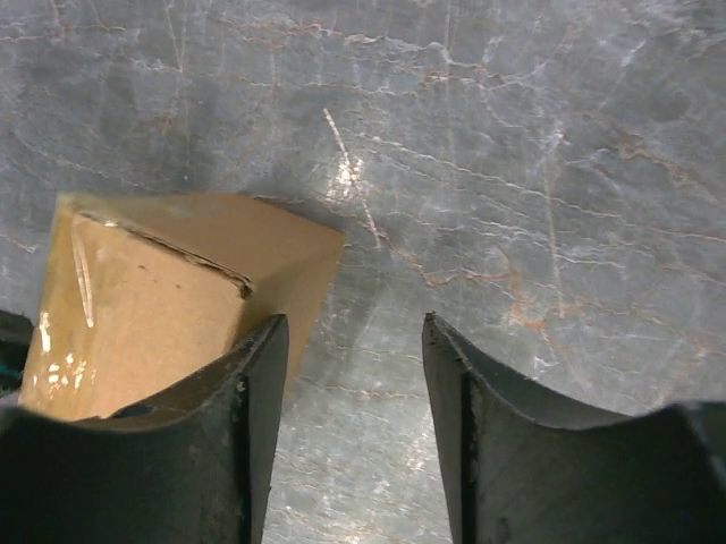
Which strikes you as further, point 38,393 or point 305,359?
point 305,359

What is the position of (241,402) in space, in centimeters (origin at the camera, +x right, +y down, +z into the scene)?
(-2.4, 2.6, 8.7)

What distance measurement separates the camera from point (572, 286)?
197 millimetres

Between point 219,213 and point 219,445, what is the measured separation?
0.111 meters

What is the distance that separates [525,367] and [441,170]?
10.0 cm

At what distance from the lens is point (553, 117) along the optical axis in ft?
0.609

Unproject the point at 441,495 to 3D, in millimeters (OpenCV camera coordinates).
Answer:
(42, 116, 230)

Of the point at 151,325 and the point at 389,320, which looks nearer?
the point at 151,325

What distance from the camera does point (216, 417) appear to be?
74mm

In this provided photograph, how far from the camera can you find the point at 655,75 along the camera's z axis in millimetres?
176

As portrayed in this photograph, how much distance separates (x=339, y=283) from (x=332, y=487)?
0.115 metres

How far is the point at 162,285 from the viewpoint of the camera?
0.120 m

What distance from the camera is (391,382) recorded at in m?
0.223

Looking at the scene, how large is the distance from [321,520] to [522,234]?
0.621ft

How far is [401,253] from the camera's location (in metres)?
0.209

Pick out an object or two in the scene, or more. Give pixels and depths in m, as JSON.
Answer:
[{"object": "box", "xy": [135, 295], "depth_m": 0.122}]

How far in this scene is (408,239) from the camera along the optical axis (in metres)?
0.207

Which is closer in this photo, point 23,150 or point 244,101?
point 244,101
